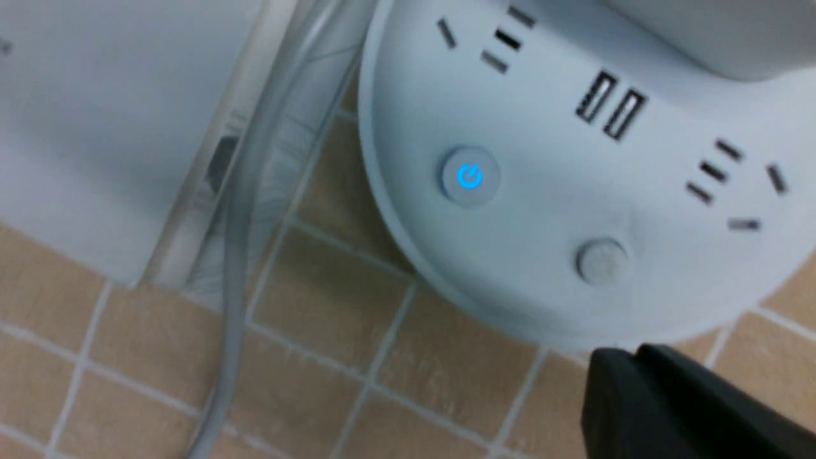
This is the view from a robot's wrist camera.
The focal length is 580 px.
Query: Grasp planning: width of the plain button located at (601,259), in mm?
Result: It's about 13 mm across.
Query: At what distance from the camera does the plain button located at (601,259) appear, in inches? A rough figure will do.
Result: Looks like 6 in.
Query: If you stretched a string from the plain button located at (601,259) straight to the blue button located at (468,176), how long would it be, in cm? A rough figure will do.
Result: roughly 4 cm
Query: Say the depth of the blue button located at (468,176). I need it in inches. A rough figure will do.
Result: Maybe 6 in.
